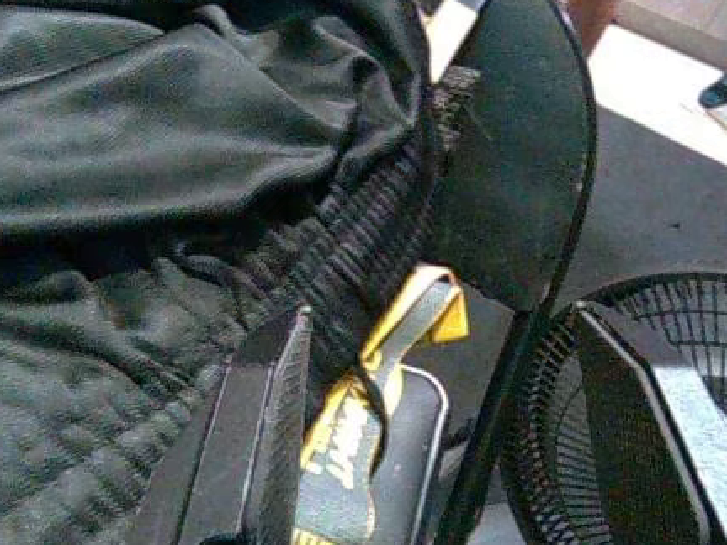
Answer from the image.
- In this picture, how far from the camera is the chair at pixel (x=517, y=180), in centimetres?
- 36.1 centimetres.
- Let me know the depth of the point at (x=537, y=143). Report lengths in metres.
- 0.354 metres.
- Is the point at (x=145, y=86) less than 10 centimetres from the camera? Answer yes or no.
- No.
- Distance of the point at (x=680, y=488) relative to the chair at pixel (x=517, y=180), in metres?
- 0.300 metres.
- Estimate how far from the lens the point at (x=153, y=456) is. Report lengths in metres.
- 0.125 metres.
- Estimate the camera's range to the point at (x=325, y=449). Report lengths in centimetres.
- 16.8 centimetres.
